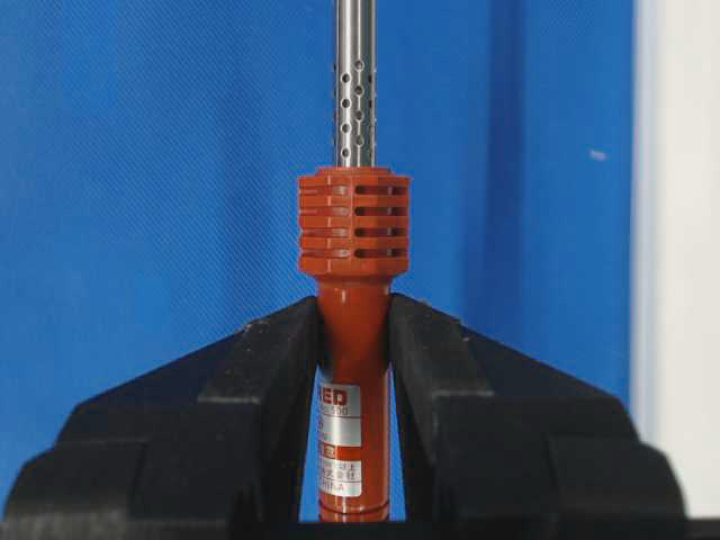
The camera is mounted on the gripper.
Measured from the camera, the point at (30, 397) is 22.5 cm away.
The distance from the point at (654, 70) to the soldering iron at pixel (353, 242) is 14.6 cm.
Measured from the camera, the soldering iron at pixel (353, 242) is 15.3 cm away.
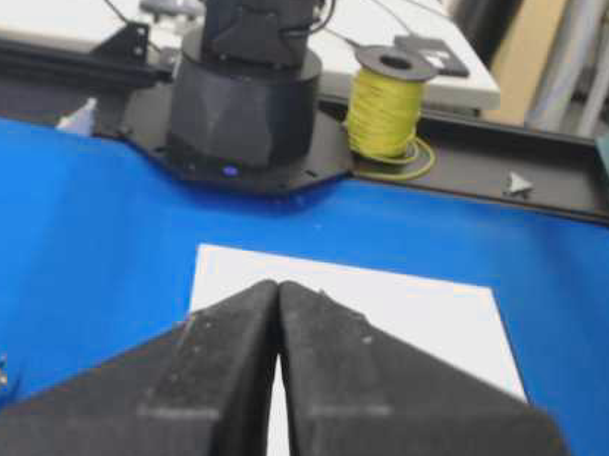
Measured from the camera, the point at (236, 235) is 73.0 cm away.
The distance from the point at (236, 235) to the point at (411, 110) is 22.0 cm.
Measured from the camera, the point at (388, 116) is 84.3 cm away.
